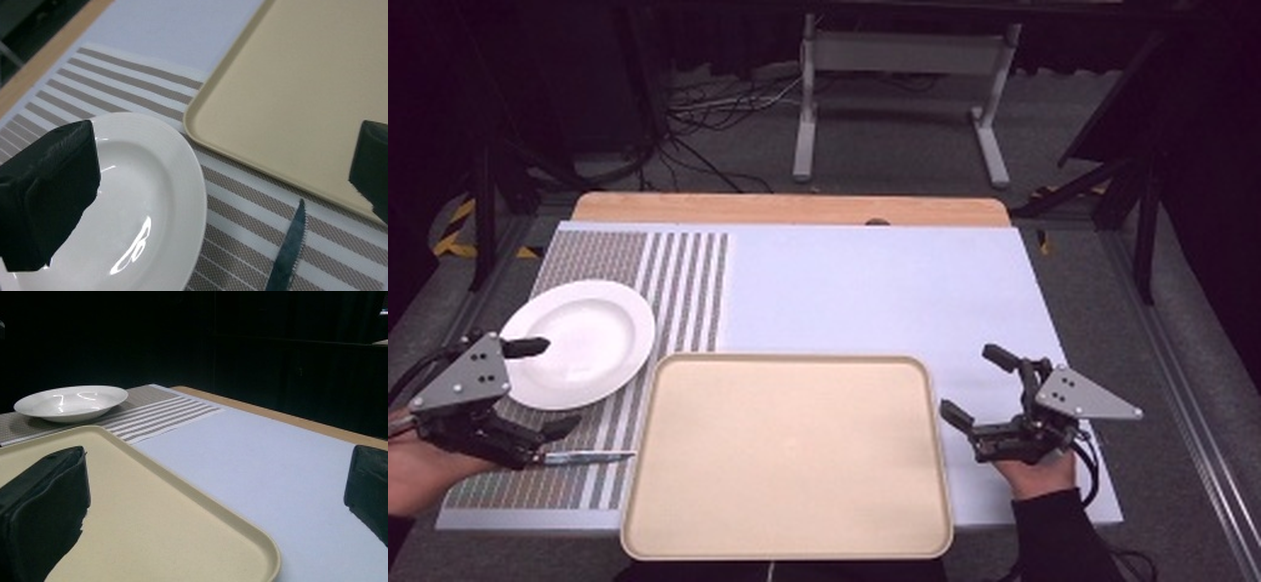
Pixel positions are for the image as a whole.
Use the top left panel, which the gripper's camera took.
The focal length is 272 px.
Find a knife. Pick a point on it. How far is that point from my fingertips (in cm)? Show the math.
Where the fingertips would meet: pixel (229, 145), depth ≈ 11.2 cm
Knife: pixel (287, 253), depth ≈ 20.4 cm
Ahead = object depth - fingertip depth = 20.4 - 11.2 = 9.2 cm
Right of the fingertips ≈ 5.2 cm
Down from the fingertips ≈ 8.3 cm
Distance = sqrt(ahead^2 + right^2 + down^2) = sqrt(9.2^2 + 5.2^2 + 8.3^2) = 13.4 cm
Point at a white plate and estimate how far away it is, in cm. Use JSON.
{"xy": [148, 210], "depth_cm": 24.9}
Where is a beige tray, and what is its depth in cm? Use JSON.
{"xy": [340, 85], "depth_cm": 27.1}
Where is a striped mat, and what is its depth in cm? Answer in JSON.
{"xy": [241, 203], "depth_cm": 23.6}
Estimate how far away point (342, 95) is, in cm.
26.4
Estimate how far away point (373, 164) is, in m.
0.080
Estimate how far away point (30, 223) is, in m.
0.060
